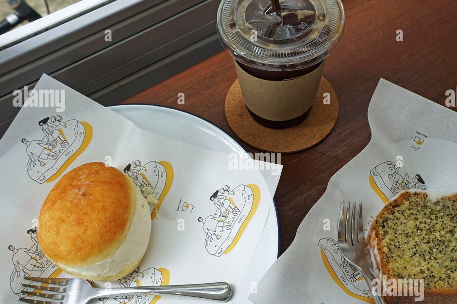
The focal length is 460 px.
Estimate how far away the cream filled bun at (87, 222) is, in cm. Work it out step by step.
Endpoints: (94, 162), (94, 282)
True size ≈ 8.8 cm
Apparent size = 282 − 162 = 120 px
Distance from the camera = focal length × true size / apparent size = 460 × 8.8 / 120 = 33.7 cm
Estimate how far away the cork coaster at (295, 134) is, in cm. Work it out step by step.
Endpoints: (225, 117), (338, 114)
True size ≈ 10.2 cm
Apparent size = √((338 − 225)² + (117 − 114)²) = 113 px
Distance from the camera = focal length × true size / apparent size = 460 × 10.2 / 113 = 41.5 cm
